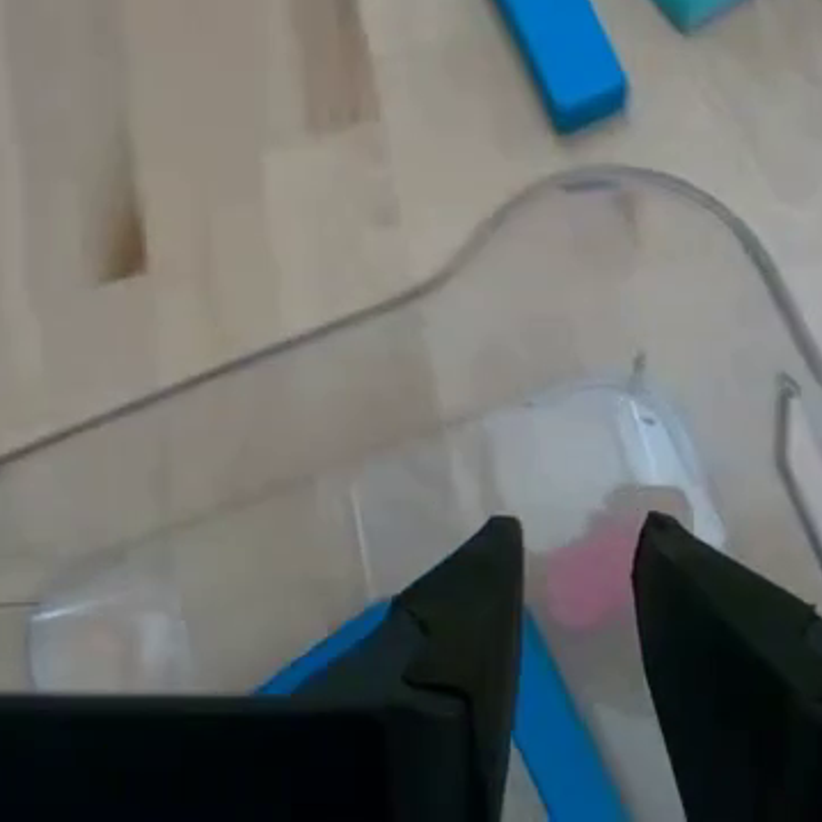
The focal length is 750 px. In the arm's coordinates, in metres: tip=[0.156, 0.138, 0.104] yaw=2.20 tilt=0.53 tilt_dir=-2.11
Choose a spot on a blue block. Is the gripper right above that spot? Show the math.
Blue block: pixel (589, 99)
Going straight down, the gripper lands at: (641, 523)
Offset right in the picture ~ -0.013 m
Offset up in the picture ~ 0.130 m
Picture right, in the arm's axes = (cos(yaw), sin(yaw)) = (cos(2.20), sin(2.20)) = (-0.589, 0.808)
Picture up, in the arm's axes = (-sin(yaw), cos(yaw)) = (-0.808, -0.589)
Move = offset right * picture right + offset up * picture up = -0.013 * (-0.589, 0.808) + 0.130 * (-0.808, -0.589) = (-0.097, -0.087) m
Target = tip + move = (0.156, 0.138) + (-0.097, -0.087) = (0.059, 0.051) m
Distance to move = sqrt((-0.097)**2 + (-0.087)**2) = 0.130 m
Lined up (within 0.02 m)? 0.130 >= 0.02, so no
